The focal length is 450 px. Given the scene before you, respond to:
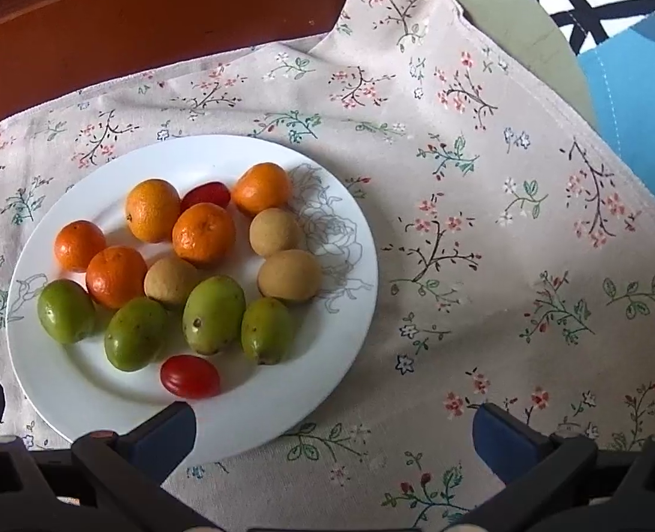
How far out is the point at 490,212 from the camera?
0.870 feet

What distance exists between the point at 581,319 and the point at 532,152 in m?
0.098

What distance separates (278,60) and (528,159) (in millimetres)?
218

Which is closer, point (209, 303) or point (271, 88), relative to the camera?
point (209, 303)

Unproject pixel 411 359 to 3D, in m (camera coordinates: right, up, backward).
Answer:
(0.040, -0.044, -0.208)

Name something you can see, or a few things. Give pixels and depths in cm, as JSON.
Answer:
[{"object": "dark wooden cabinet", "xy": [117, 0], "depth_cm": 27.4}, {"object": "floral tablecloth", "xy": [490, 270], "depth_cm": 24.2}, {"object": "white plate", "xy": [340, 294], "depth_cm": 21.8}]

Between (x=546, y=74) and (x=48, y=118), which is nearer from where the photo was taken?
(x=546, y=74)

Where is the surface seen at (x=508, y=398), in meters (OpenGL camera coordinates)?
(0.089, -0.064, -0.199)

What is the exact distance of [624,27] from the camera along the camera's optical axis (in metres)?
0.146

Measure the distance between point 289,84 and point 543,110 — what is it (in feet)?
0.651

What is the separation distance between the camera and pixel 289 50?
0.343 m

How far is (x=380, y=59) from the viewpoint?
342 mm

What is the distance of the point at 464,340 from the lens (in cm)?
21.3

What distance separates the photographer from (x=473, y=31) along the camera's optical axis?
0.233 meters

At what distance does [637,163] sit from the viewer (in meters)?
0.163

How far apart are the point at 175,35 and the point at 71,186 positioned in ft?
0.495

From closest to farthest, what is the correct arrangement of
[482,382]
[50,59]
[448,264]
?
[482,382] < [448,264] < [50,59]

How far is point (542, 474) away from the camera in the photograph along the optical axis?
2.65 inches
